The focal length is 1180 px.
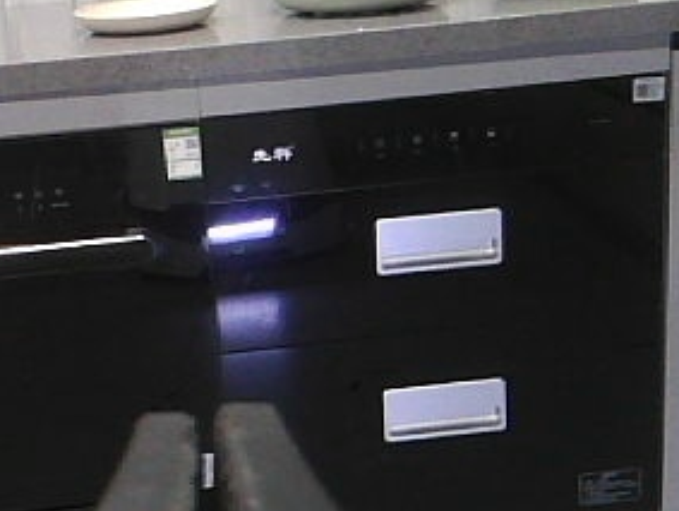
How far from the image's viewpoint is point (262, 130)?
143.8cm

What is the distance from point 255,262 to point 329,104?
219mm

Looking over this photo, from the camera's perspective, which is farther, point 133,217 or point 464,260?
point 464,260

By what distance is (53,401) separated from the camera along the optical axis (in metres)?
1.490

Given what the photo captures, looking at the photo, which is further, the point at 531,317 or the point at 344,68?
the point at 531,317

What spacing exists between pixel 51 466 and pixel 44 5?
765mm

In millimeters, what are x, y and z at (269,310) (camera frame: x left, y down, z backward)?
(89, 70, -1513)

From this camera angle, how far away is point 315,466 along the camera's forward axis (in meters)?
1.597

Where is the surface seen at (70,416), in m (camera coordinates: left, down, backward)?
(0.342, 0.206, -1.501)

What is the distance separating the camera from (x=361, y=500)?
1.626 meters

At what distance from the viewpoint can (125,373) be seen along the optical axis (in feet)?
4.916

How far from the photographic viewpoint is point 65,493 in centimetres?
153.3

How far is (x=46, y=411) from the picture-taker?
1.492 metres

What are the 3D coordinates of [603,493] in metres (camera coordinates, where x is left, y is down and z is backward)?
(-0.352, 0.320, -1.696)

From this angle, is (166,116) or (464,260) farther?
(464,260)

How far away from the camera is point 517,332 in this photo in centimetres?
159.0

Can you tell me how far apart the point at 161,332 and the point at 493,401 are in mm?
450

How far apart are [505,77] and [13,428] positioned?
75.3 cm

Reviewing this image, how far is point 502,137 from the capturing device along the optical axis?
4.926 feet

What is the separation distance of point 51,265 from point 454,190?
0.509m

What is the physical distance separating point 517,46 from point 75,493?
0.793 meters
